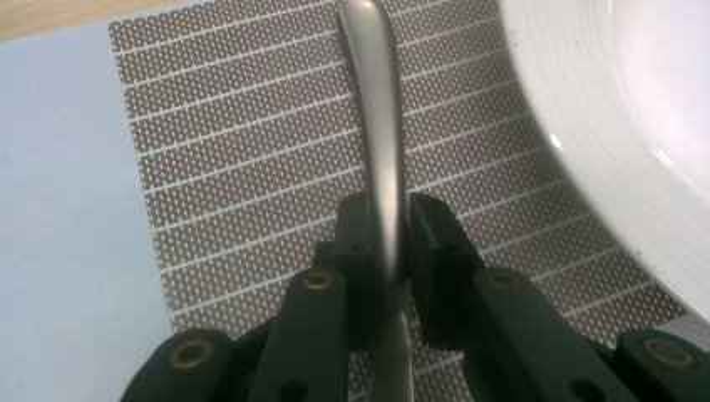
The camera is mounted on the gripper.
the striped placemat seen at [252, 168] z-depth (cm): 11.5
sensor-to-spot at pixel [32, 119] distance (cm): 11.7
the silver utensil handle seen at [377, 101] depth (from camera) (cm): 10.9
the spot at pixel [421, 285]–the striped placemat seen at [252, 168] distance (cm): 6.5
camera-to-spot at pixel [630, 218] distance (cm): 8.1
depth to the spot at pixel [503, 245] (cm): 11.2
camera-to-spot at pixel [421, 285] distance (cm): 8.1
